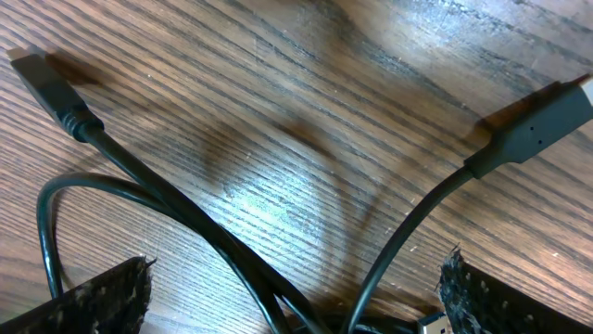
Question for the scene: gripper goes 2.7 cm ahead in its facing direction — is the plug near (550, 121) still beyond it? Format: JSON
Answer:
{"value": false}
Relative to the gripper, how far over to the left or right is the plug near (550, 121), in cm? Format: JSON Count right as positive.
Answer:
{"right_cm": 7.5}
